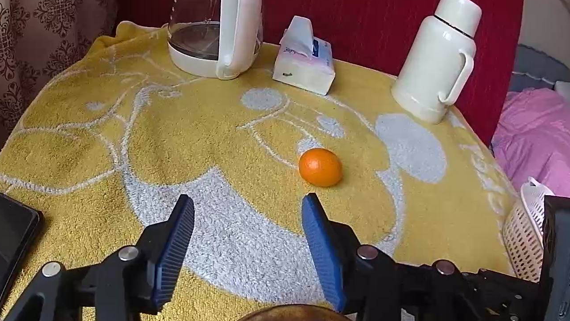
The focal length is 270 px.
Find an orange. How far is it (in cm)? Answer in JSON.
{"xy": [320, 166], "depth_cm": 25.4}
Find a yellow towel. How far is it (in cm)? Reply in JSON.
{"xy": [123, 132], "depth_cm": 26.4}
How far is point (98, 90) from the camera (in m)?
0.318
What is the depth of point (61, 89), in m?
0.287
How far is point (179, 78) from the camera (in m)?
0.380
